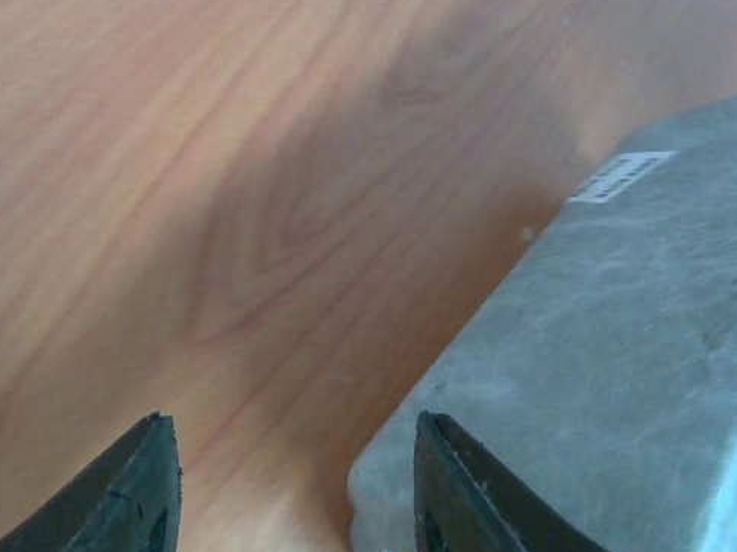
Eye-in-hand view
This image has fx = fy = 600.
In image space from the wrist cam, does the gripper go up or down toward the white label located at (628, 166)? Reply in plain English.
Nudge it up.
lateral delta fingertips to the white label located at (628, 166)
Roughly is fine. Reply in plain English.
For the white label located at (628, 166): 9 centimetres right.
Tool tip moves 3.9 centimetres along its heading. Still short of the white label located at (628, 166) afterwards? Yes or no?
Yes
